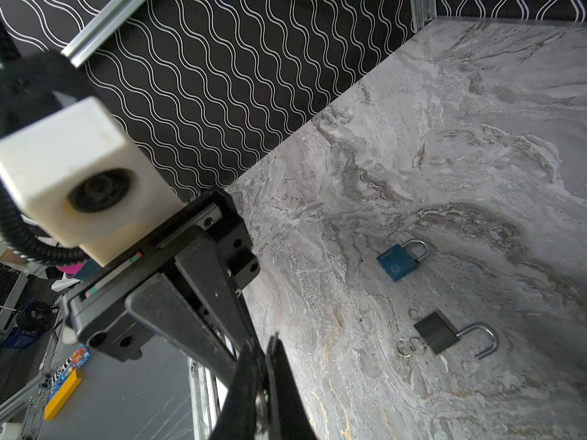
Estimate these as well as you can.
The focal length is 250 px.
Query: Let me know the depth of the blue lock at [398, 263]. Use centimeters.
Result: 34.1
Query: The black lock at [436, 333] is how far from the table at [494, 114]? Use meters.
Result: 0.329
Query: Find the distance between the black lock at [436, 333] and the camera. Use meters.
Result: 0.289
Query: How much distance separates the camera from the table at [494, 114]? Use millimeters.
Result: 414
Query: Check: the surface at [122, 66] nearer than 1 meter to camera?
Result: yes
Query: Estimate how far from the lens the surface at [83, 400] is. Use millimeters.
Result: 456
